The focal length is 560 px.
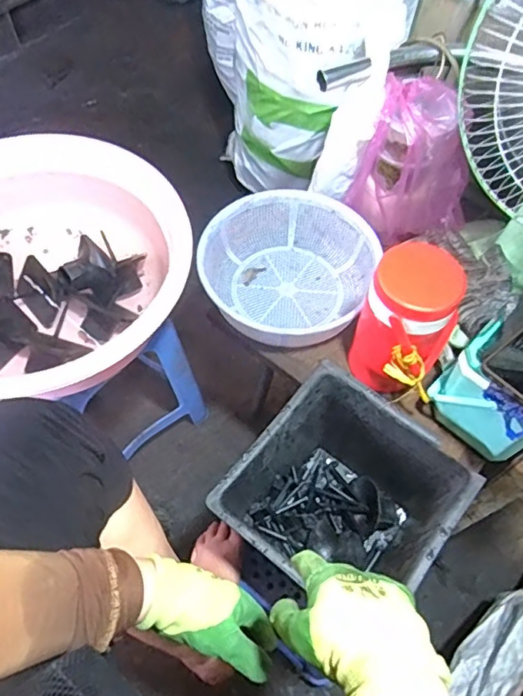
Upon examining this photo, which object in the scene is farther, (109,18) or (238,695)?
(109,18)

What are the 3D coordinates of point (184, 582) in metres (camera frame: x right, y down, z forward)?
(-0.066, 0.200, 0.473)

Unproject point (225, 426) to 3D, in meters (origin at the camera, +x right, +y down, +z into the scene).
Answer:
(-0.079, 0.175, 1.236)

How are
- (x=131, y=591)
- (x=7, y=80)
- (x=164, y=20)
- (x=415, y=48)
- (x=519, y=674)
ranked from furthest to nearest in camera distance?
(x=164, y=20) > (x=7, y=80) > (x=415, y=48) > (x=519, y=674) > (x=131, y=591)

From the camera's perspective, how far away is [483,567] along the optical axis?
3.703 feet

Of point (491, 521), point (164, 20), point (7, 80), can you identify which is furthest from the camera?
point (164, 20)

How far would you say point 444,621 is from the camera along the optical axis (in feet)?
3.58

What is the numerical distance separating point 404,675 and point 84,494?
0.31 meters

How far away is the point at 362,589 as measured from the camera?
15.23 inches

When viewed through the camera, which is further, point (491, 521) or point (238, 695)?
point (491, 521)

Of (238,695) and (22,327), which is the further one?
(238,695)

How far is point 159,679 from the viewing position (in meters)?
1.02

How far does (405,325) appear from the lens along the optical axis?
0.66 meters

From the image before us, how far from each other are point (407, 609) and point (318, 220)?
2.166 ft

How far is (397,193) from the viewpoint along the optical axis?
85.5 cm

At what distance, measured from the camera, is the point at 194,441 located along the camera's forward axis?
4.015 ft

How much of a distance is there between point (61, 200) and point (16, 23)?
4.263ft

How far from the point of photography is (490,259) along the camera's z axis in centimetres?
84.9

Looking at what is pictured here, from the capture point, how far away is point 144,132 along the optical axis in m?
1.74

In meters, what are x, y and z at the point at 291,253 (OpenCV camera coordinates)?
(0.050, -0.159, 0.934)

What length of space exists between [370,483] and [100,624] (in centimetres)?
50.6

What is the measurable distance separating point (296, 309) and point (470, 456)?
330mm

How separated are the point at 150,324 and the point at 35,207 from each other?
33.3cm
